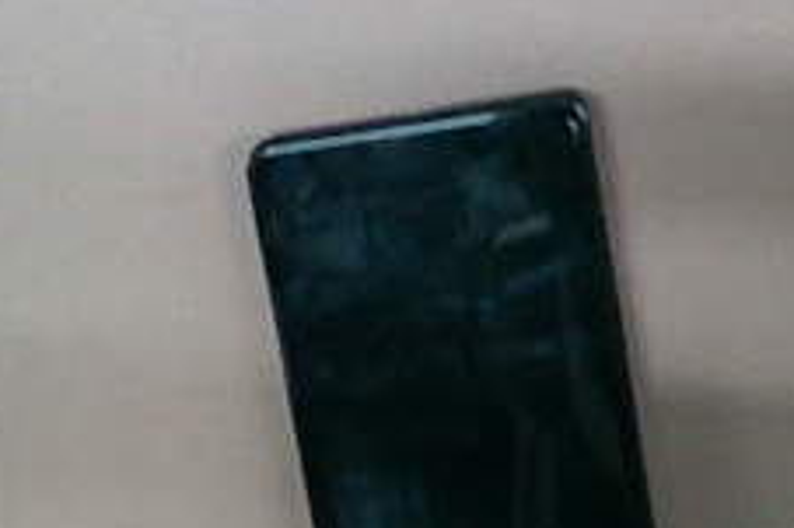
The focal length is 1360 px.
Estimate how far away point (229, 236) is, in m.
0.29
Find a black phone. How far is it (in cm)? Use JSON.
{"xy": [435, 246], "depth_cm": 27.9}
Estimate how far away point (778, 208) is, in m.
0.28
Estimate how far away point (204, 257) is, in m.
0.30
